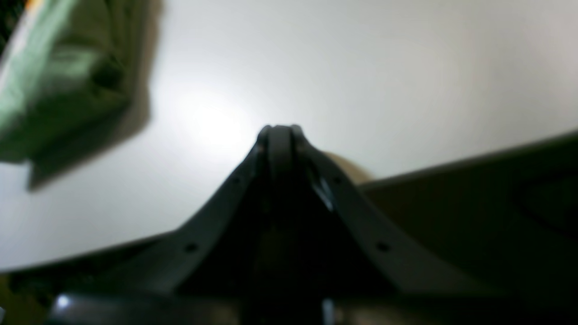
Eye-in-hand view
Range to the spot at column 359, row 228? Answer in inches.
2.5 inches

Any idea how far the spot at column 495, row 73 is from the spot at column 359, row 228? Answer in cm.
11.2 centimetres

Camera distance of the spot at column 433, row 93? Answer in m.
0.124 metres

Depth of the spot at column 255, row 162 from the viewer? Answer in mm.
90 millimetres

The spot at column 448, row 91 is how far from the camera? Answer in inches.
4.8 inches

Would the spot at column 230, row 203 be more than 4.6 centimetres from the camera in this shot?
Yes

